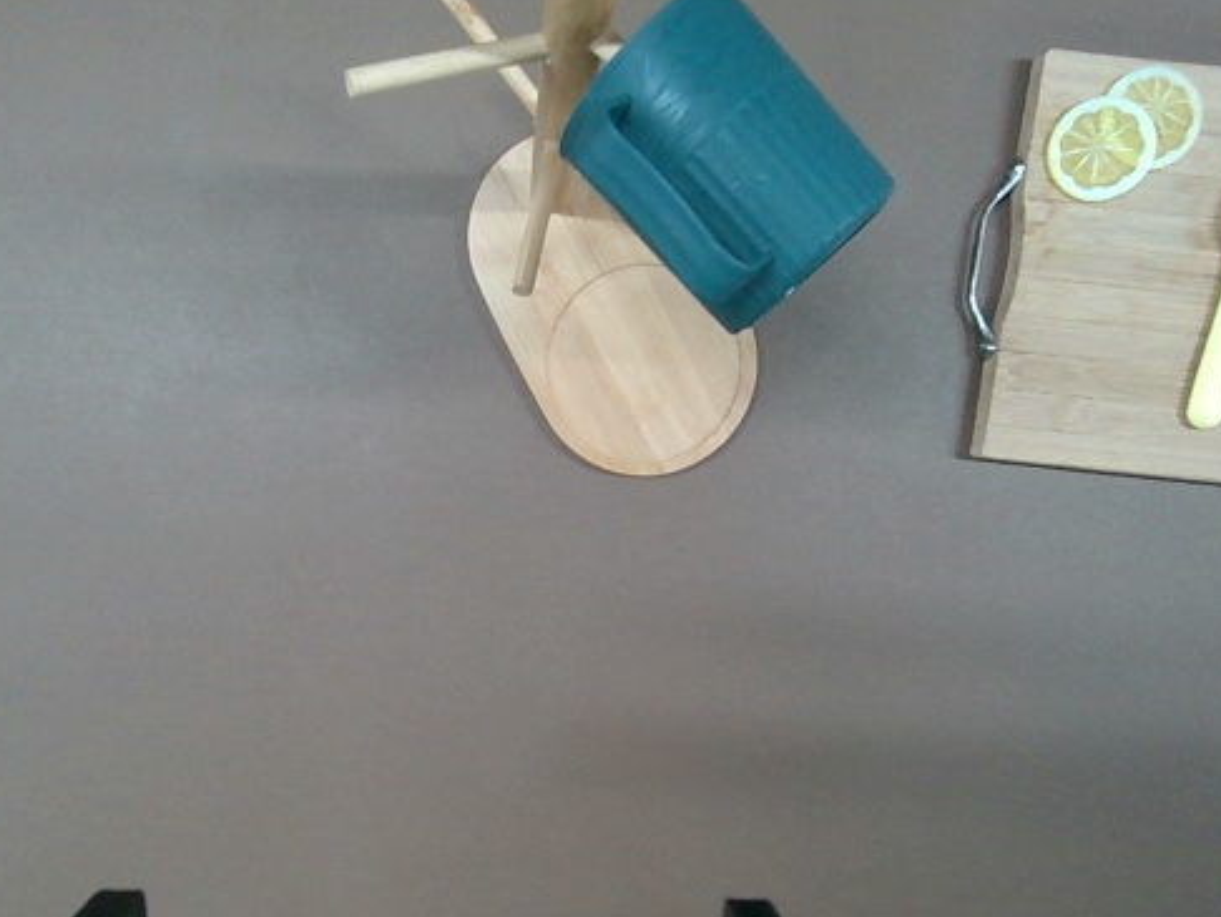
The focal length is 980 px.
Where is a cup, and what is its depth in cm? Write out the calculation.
Position in the image: (699, 134)
Edges: (625, 46), (823, 260)
Apparent size = √((823 − 625)² + (260 − 46)²) = 292 px
Physical size ≈ 8.3 cm
Depth = focal length × physical size / apparent size = 980 × 8.3 / 292 = 27.9 cm
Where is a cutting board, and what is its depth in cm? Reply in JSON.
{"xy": [1101, 322], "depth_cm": 58.6}
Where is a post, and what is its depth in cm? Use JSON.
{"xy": [571, 21], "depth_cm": 32.8}
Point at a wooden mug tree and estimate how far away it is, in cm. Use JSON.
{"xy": [631, 373], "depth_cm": 59.9}
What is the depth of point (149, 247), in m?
0.597
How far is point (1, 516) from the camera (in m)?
0.619
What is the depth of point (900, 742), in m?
0.636
